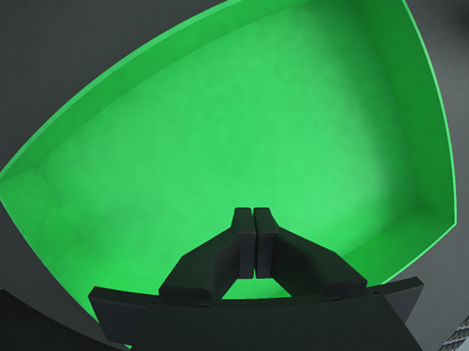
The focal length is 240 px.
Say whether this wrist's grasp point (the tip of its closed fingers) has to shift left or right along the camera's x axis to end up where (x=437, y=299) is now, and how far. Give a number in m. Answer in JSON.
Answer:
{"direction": "right", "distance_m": 0.348}

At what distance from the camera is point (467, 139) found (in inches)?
8.02

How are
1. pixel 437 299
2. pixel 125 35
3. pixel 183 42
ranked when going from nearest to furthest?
pixel 183 42, pixel 125 35, pixel 437 299

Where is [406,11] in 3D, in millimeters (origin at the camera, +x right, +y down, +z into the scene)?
(117, -111, 109)

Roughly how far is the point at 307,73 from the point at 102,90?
0.476 feet

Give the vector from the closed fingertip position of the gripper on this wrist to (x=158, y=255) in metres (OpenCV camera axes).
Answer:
(-0.077, 0.044, 0.078)

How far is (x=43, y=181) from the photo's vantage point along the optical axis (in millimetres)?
172

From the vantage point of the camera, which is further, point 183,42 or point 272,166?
point 272,166

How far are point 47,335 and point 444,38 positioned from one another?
0.84 metres

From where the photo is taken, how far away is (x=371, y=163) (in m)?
0.20

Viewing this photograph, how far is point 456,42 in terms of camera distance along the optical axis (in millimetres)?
170

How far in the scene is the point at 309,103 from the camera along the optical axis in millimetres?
177

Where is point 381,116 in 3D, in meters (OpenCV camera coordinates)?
(0.130, -0.052, 0.185)

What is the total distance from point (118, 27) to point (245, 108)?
0.397 ft

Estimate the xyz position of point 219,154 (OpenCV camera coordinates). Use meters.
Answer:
(-0.011, -0.016, 0.182)

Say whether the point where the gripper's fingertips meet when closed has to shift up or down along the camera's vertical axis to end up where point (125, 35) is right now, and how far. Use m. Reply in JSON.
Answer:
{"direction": "up", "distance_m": 0.136}

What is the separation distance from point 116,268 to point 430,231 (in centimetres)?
30.2

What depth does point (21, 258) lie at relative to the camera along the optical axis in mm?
197

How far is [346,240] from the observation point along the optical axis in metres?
0.21

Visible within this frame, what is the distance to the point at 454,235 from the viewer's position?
244mm

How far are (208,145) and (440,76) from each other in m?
0.26

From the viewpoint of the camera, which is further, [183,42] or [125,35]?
[125,35]

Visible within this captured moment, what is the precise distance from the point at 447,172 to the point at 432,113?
0.05 metres

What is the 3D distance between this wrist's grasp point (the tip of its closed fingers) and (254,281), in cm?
12.0

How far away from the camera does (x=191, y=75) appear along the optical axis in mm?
165

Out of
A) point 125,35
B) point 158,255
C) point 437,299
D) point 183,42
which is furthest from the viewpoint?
point 437,299

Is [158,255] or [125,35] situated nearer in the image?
[125,35]
